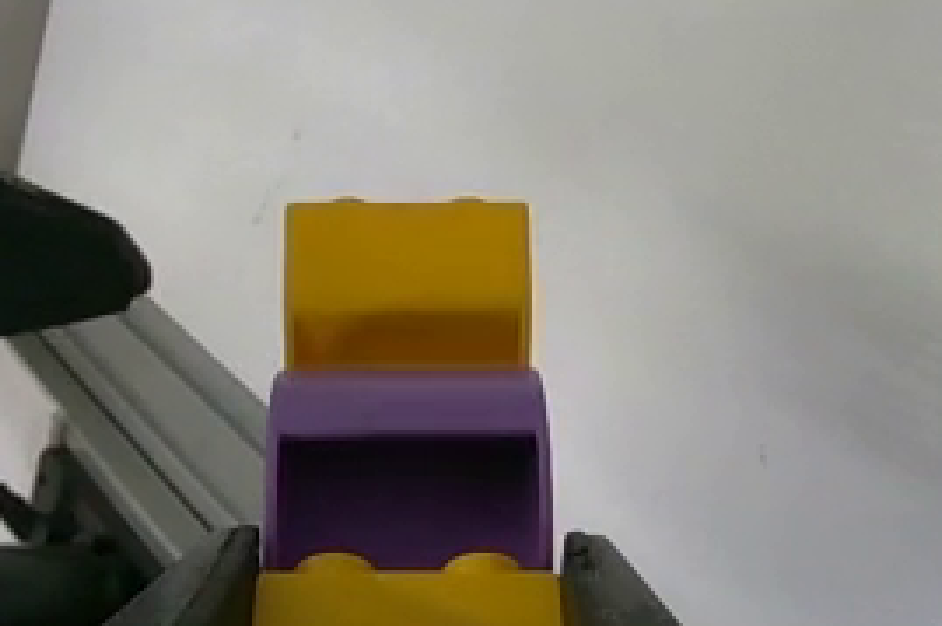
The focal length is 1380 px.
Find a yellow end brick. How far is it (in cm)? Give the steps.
Position in the image: (421, 285)
Opposite edges: (285, 285), (530, 285)
Span in the image = 530 - 285 = 245 px
Real span ≈ 3.1 cm
Distance from the camera = focal length · real span / span in the image = 1380 · 3.1 / 245 = 17.5 cm
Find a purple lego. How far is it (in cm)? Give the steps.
Position in the image: (400, 470)
Opposite edges: (267, 470), (548, 470)
Span in the image = 548 - 267 = 281 px
Real span ≈ 3.2 cm
Distance from the camera = focal length · real span / span in the image = 1380 · 3.2 / 281 = 15.7 cm
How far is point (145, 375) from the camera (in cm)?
55.3
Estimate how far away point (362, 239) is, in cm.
17.6
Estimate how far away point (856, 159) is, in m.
0.279
